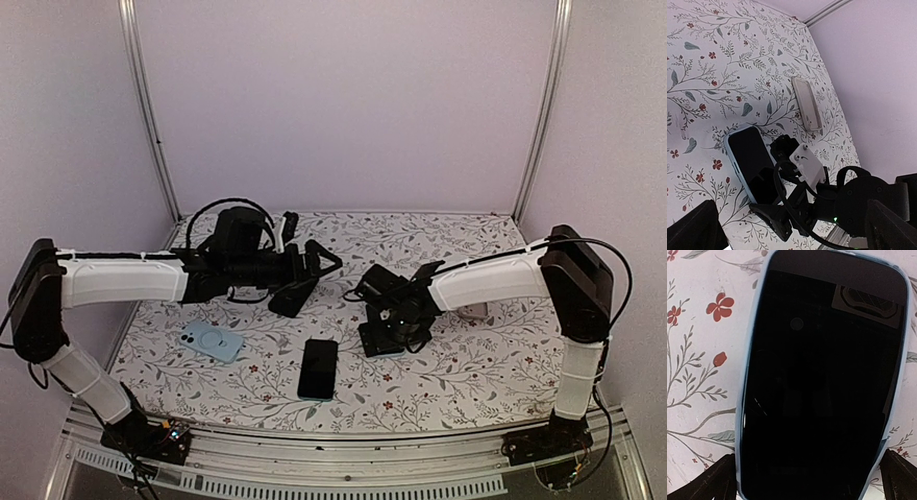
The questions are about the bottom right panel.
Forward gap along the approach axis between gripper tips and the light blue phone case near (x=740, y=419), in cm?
0.8cm
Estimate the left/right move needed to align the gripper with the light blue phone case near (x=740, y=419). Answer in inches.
left by 1.4in
